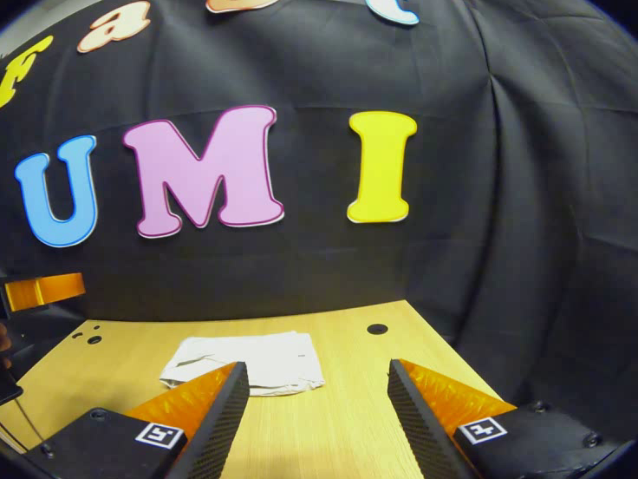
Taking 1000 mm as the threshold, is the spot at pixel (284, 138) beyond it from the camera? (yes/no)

No.

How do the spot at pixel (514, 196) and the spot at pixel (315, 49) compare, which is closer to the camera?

The spot at pixel (315, 49).

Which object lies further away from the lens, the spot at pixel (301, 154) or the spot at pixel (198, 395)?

The spot at pixel (301, 154).

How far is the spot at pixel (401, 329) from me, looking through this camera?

662 mm.

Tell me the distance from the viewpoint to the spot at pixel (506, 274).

655 mm.

